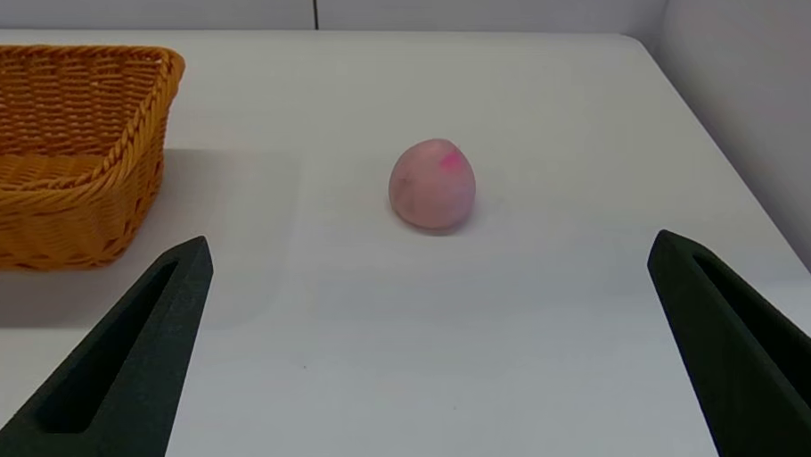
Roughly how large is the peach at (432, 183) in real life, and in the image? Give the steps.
Actual size ≈ 6.3 cm
Opposite edges: (432, 139), (432, 233)
Apparent size = 233 - 139 = 94 px
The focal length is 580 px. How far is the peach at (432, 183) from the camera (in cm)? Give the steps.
Distance from the camera = focal length · actual size / apparent size = 580 · 6.3 / 94 = 38.9 cm
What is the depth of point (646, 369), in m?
0.30
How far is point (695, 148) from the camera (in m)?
0.47
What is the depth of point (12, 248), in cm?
34.2
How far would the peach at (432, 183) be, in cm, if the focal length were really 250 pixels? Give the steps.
Distance from the camera = focal length · actual size / apparent size = 250 · 6.3 / 94 = 16.8 cm
